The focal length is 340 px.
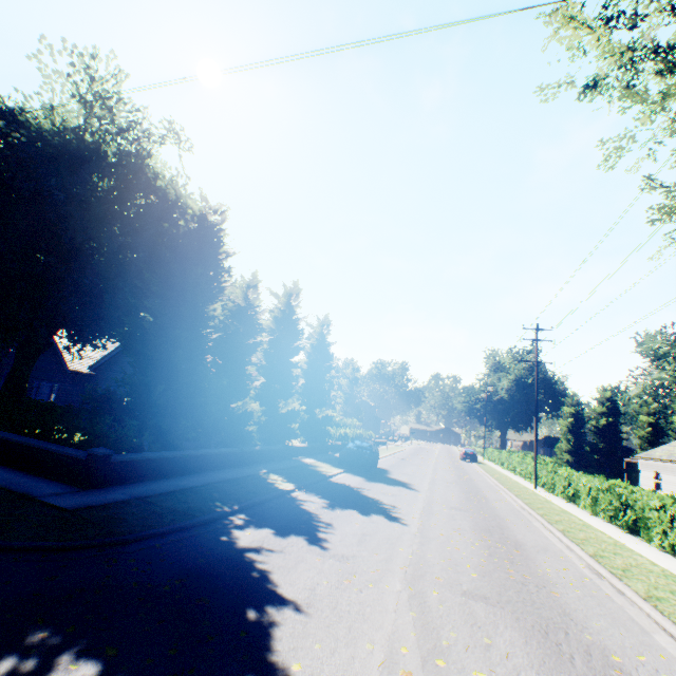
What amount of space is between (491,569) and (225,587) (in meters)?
5.74

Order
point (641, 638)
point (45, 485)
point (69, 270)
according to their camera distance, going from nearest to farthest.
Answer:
point (641, 638)
point (45, 485)
point (69, 270)

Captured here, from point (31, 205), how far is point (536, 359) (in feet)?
96.1

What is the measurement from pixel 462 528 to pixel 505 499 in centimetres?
912

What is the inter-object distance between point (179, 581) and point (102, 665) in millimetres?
1739

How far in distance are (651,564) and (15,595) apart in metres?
13.9

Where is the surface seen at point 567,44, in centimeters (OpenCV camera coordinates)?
(816, -1041, 1200)

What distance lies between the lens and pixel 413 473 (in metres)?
22.3

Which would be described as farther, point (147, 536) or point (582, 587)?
point (582, 587)

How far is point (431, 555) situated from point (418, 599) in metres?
2.39

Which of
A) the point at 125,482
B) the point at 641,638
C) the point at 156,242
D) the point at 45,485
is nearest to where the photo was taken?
the point at 641,638

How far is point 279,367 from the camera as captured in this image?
20.5 m

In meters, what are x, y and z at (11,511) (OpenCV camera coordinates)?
(-6.12, 3.26, 6.33)

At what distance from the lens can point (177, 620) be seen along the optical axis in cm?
411

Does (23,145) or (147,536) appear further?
(23,145)

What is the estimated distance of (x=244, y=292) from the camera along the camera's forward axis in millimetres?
16828

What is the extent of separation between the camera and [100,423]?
31.0 feet

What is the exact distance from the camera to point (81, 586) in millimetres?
4492

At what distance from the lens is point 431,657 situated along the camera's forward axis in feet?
13.6

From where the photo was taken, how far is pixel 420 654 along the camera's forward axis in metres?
4.18

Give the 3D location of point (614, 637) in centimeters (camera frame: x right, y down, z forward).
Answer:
(438, 474, 536)

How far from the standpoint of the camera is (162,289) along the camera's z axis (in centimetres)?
1263

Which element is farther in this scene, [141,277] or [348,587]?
[141,277]
